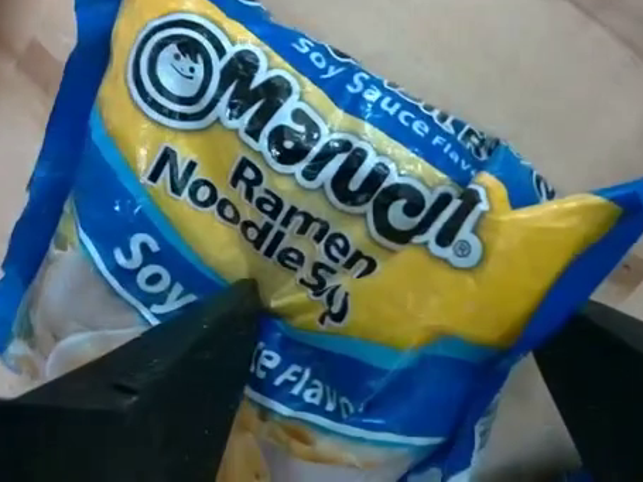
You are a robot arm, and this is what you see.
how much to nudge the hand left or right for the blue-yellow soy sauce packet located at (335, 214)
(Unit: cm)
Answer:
Approximately 1.5 cm left.
